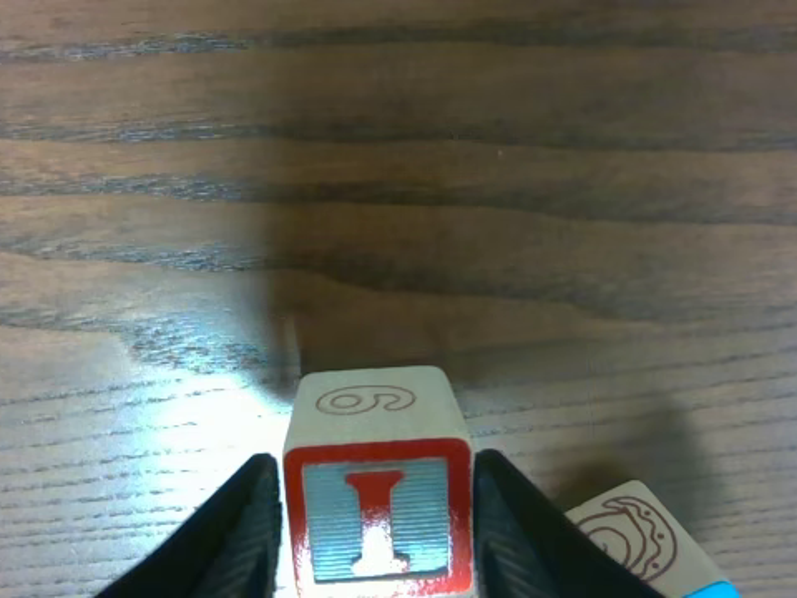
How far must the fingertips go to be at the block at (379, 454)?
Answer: 0.015 meters.
